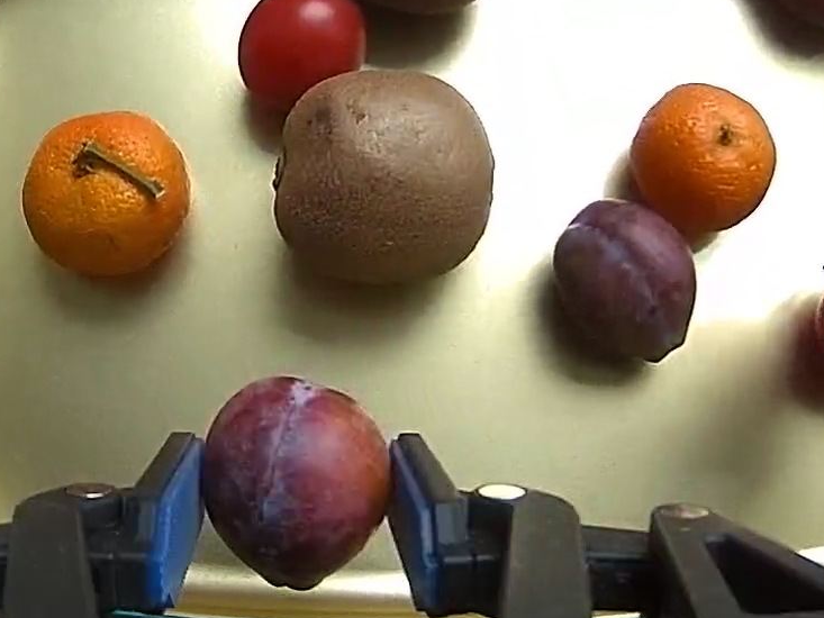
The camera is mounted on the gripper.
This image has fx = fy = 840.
If someone meant to list the orange at pixel (103, 198) and the dark purple round plum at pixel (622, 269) from right to left but mistakenly went left to right, which would they name first, the orange at pixel (103, 198) or the dark purple round plum?
the orange
If this photo were flipped top-to-bottom, on which side would the dark purple round plum appear, right or left?
right
In an unaltered print of this photo, which half, right or left, should you tell a friend to check for the orange at pixel (103, 198)?
left
